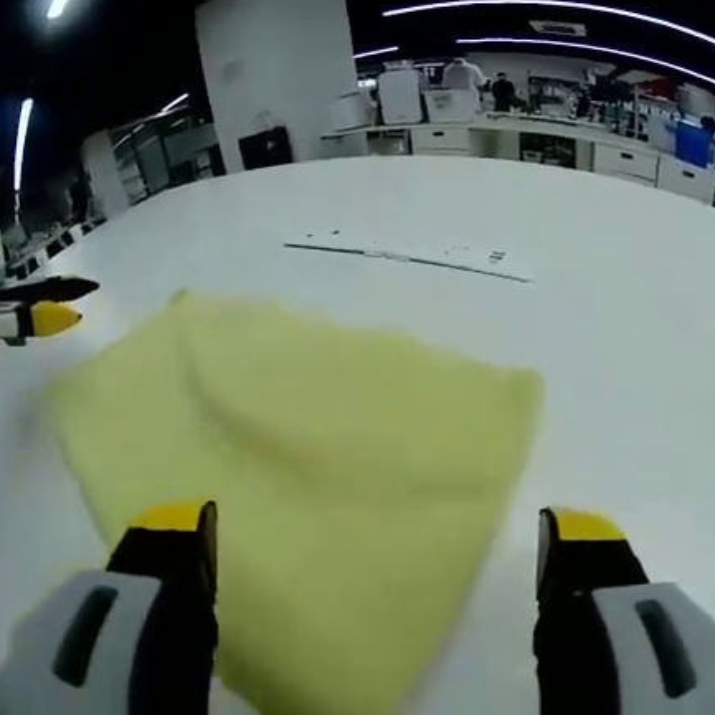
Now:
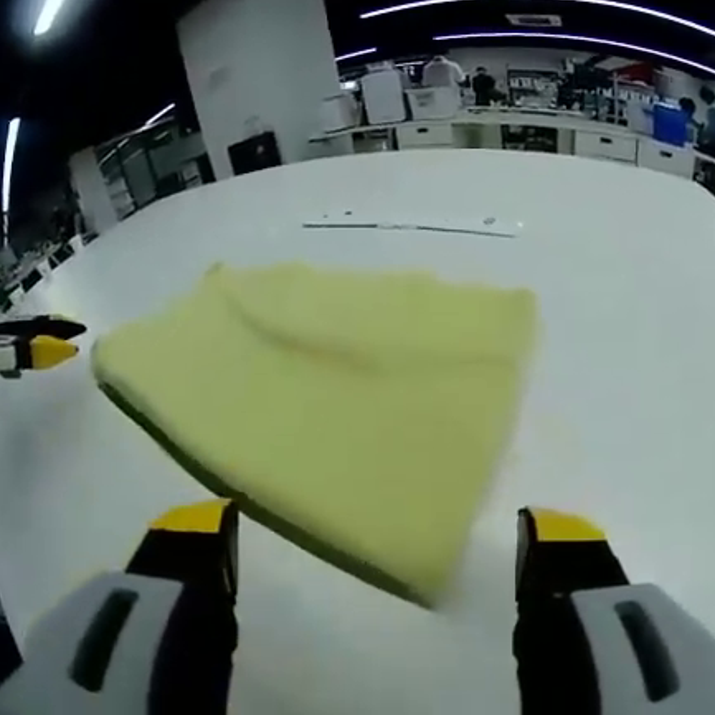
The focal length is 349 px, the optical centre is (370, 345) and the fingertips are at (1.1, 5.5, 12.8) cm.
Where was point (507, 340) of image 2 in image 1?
[495, 446]
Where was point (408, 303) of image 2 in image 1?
[379, 379]
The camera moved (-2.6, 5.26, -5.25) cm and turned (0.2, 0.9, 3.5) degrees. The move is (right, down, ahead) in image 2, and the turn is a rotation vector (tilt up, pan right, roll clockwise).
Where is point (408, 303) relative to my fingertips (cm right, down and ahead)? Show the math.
In image 1: (379, 379)
Lens distortion: small
Without the rotation = (379, 379) rotated by (-0.2, -0.9, -3.5) degrees = (376, 380)
Parallax in y = 380 - 303 = 77 px
Pixels from centre = 380 - 345 = 35 px
Depth = (focal length * move down - pixels from centre * move ahead) / parallax = (349 * 5.26 - 35 * (-5.25)) / 77 = (1835.74 - (-183.75)) / 77 = 2019.49 / 77 = 26.2 cm
Right of the camera ~ 2.9 cm
Down from the camera ~ -3.3 cm
Offset = (right, down, depth) - fingertips = (2.9, -3.3, 26.2) - (1.1, 5.5, 12.8) = (1.8, -8.8, 13.4) cm
If I closed now, would that point be between the fingertips? no
